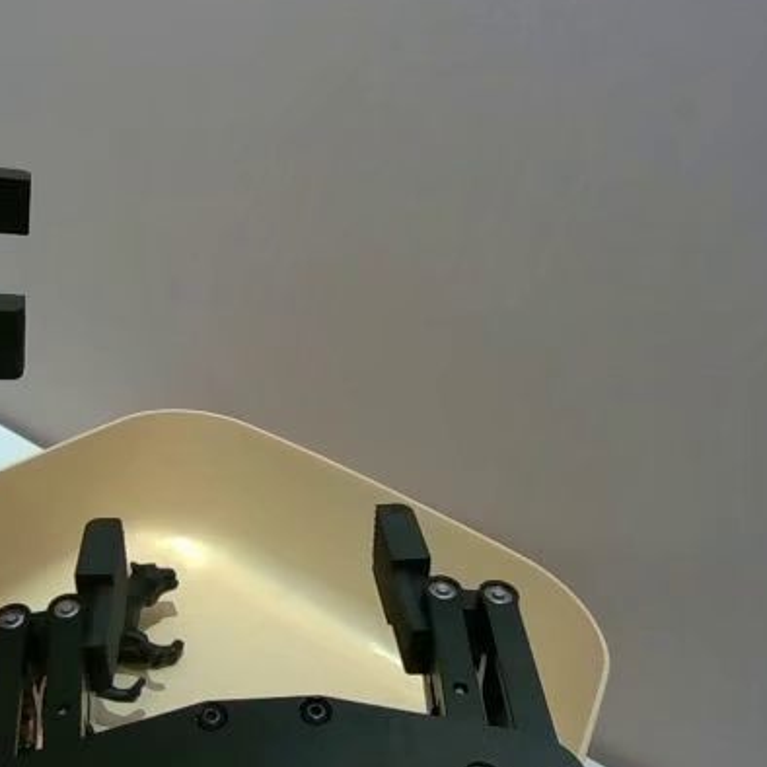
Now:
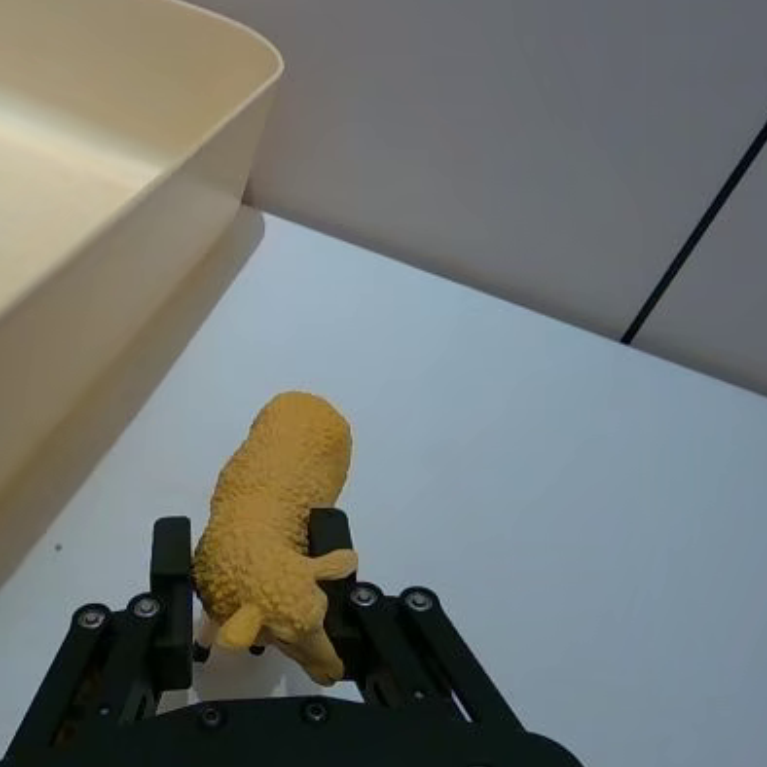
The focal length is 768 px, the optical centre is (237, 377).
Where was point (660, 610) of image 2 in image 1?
out of view
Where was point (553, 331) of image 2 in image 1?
out of view
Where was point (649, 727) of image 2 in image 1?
out of view
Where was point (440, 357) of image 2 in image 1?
out of view
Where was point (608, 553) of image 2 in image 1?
out of view
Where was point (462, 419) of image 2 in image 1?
out of view
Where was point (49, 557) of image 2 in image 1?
out of view
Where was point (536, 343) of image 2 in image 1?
out of view
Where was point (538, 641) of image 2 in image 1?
out of view
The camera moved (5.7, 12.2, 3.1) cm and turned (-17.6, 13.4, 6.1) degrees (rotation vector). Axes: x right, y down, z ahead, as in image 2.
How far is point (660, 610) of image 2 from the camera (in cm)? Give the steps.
Match in image 1: out of view, so can't triangulate
Depth ≈ 25.3 cm
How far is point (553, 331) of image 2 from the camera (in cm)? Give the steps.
Match in image 1: out of view, so can't triangulate
Depth ≈ 35.8 cm
